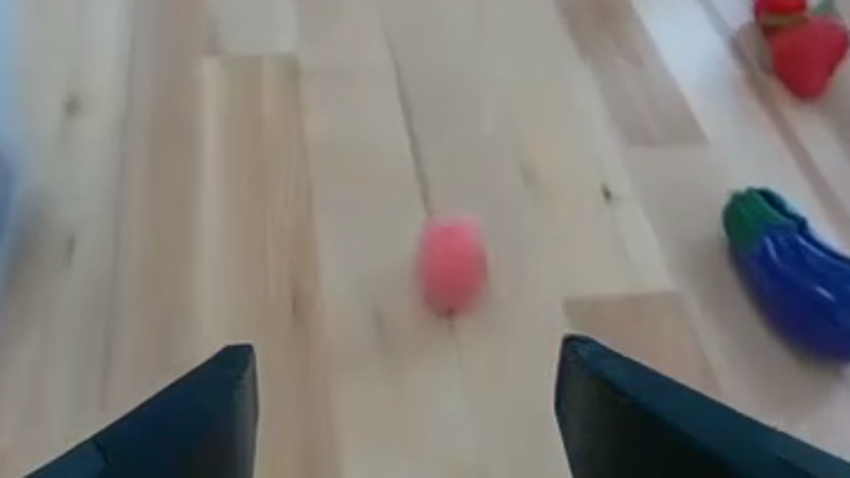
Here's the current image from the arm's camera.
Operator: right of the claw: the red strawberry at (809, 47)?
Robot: yes
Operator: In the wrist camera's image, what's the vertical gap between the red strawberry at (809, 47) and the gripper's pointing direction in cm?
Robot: 2.2 cm up
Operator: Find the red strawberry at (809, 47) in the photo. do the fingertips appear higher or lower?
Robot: lower
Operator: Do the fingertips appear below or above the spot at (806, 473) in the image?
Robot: above
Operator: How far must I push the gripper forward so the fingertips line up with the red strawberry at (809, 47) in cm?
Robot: 25.6 cm
